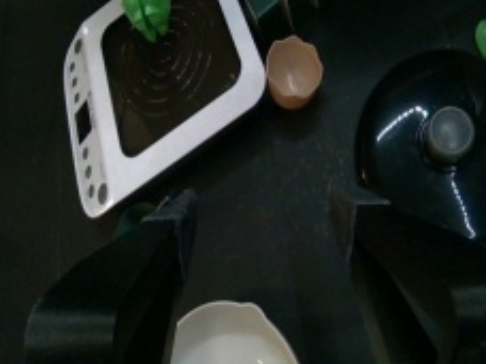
1. From the viewpoint of someone looking out from the camera, is the black pot lid on their left or right?
right
2. Suppose a fan blew on the black pot lid from the side that faces away from the centre of the picture. Which way would it get pushed, left or right?
left
